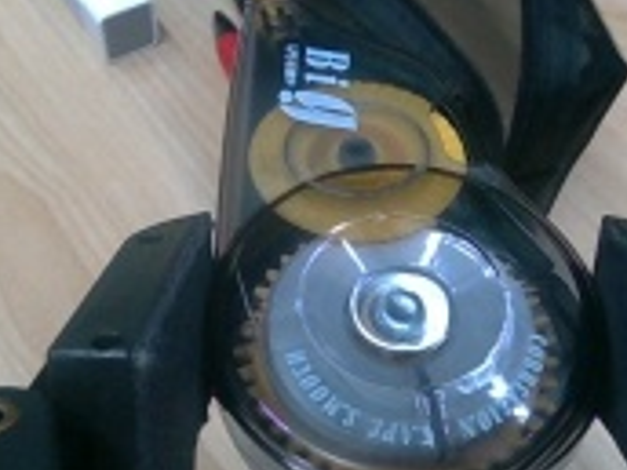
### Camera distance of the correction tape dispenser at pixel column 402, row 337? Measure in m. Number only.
0.090

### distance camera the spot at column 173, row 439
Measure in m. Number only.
0.080

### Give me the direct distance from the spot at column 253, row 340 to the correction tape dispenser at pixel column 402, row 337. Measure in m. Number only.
0.017

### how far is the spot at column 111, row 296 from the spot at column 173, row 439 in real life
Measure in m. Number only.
0.016

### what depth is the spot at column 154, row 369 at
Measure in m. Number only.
0.073

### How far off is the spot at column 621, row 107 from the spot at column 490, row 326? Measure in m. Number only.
0.199

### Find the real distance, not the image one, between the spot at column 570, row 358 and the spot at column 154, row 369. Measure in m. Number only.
0.049

